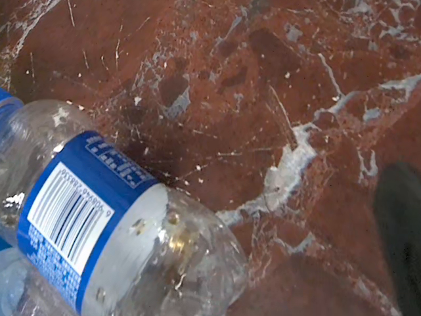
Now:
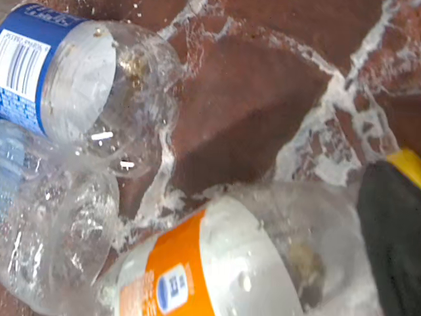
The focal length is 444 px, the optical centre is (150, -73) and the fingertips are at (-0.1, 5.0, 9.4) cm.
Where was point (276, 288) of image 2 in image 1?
out of view
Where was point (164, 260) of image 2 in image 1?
out of view
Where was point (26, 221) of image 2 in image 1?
out of view
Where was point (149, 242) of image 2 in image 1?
out of view
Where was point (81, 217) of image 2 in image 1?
out of view
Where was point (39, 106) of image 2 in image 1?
[86, 284]
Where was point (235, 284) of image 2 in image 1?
out of view
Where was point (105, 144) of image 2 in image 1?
out of view
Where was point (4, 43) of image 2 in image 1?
[59, 182]
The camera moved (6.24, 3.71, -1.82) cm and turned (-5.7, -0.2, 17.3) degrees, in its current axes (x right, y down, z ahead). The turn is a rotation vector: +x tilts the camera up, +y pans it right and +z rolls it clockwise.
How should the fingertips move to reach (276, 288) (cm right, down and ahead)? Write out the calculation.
In image 1: out of view, so can't triangulate
Depth by eye: about 14.3 cm
Right of the camera: about 4.1 cm
Down from the camera: about 10.9 cm
Offset = (right, down, depth) - fingertips = (4.1, 10.9, 14.3) - (-0.1, 5.0, 9.4) = (4.2, 5.9, 4.9) cm
Between the fingers? no
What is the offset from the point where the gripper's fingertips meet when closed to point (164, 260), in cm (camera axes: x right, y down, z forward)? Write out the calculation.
In image 1: out of view, so can't triangulate
Depth by eye: about 16.6 cm
Right of the camera: about 0.5 cm
Down from the camera: about 11.7 cm
Offset = (right, down, depth) - fingertips = (0.5, 11.7, 16.6) - (-0.1, 5.0, 9.4) = (0.6, 6.7, 7.2) cm
Between the fingers? no
